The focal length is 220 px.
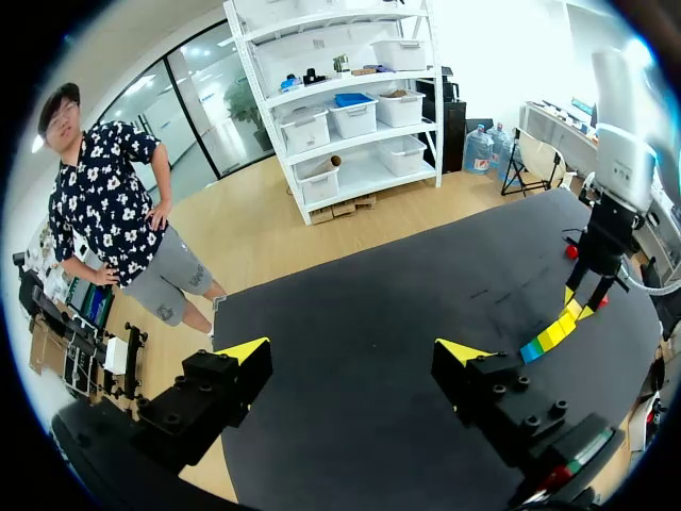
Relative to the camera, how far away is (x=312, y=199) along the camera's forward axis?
1.563 metres

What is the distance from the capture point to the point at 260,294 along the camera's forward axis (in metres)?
0.449

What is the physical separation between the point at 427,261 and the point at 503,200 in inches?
63.28

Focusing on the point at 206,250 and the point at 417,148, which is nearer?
the point at 417,148

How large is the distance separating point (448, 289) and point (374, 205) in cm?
136.3

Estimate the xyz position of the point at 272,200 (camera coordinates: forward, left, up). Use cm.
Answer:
(195.3, 72.4, 55.6)

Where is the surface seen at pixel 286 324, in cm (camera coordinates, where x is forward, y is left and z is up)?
(39.9, 12.0, -12.0)

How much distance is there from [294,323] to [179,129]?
10.219 feet

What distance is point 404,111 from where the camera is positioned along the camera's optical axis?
3.925 ft

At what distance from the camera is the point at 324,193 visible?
5.047 ft

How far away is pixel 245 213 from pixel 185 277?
1.336 m

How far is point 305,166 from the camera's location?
1468 mm

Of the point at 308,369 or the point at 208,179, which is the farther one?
the point at 208,179

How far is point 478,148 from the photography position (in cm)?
150.4

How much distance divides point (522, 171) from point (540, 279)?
2.075m

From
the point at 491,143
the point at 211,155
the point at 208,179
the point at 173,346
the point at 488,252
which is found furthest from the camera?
the point at 208,179

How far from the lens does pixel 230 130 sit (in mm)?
2185

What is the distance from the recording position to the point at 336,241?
1.511m

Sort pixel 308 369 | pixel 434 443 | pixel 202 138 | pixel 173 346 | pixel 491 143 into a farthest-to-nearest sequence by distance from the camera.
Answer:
pixel 202 138 > pixel 491 143 > pixel 173 346 > pixel 308 369 > pixel 434 443

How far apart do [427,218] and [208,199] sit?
249.0 centimetres

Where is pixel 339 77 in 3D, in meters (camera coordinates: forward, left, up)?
(1.027, 0.065, 1.114)

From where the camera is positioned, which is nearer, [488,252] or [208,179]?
[488,252]

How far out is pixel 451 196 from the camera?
1606 mm
